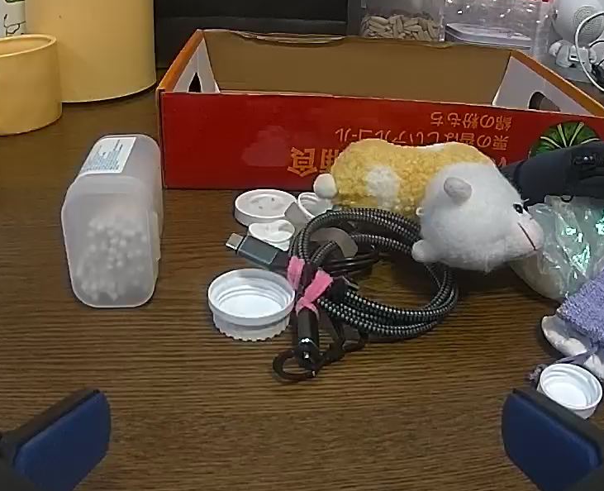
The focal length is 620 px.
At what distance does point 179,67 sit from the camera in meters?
0.45

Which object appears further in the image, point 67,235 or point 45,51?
point 45,51

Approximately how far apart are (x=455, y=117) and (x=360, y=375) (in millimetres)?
210

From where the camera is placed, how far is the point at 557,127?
1.340ft

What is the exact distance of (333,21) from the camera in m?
0.72

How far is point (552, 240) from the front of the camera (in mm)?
303

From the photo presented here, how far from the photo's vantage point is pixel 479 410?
25.3 centimetres

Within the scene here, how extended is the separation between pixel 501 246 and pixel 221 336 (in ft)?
0.47

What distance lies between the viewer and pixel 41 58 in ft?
1.67

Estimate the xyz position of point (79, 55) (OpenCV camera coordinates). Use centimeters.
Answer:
(-22.1, -18.8, 56.6)

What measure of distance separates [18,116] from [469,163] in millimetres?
399

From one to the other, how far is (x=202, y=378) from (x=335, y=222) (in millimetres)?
119

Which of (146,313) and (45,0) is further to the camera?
(45,0)

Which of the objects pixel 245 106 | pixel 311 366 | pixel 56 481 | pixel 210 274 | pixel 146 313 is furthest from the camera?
pixel 245 106

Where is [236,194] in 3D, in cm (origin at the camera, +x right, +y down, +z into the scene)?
(-4.5, -3.5, 41.9)

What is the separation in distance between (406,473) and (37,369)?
0.553ft

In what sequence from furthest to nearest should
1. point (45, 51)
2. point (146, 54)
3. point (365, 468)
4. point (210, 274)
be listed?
1. point (146, 54)
2. point (45, 51)
3. point (210, 274)
4. point (365, 468)

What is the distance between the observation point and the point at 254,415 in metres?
0.25

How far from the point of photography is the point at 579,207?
307mm

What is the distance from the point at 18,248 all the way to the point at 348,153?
0.21 meters

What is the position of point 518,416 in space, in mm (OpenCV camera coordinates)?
(48, 38, 129)

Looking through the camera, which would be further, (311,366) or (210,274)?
(210,274)

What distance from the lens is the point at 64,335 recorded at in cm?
28.3
